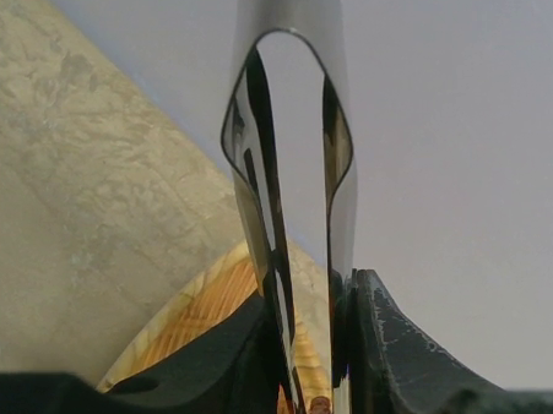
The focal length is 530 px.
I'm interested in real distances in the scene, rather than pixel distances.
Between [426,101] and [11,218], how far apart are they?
0.748ft

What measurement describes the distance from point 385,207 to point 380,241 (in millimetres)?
33

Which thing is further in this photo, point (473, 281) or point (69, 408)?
point (473, 281)

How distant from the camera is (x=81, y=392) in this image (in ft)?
0.119

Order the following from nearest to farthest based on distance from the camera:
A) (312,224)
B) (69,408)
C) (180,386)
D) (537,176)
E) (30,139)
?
1. (69,408)
2. (180,386)
3. (30,139)
4. (537,176)
5. (312,224)

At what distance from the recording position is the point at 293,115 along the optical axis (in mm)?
341

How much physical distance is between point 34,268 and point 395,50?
0.217m

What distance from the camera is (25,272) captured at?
0.255 m

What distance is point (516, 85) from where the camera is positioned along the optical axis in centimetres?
29.0

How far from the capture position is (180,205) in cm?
33.6

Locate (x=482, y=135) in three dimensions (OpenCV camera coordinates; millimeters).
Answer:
(129, -45, 316)

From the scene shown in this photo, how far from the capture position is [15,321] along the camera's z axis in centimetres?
24.4

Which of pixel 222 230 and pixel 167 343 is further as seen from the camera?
pixel 222 230

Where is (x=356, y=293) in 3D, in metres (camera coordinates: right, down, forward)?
(0.019, 0.020, 0.121)

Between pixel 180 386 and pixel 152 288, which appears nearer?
pixel 180 386

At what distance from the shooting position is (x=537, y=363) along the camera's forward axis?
440 mm

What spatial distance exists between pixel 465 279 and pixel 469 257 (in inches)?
0.96

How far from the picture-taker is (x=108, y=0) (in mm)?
319

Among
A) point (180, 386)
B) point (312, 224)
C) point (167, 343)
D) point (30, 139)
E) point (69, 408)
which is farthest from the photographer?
point (312, 224)

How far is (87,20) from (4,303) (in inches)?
6.82

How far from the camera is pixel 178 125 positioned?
360 millimetres

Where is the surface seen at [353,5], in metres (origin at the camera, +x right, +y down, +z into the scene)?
(0.043, -0.112, 0.287)

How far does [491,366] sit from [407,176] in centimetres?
22.2
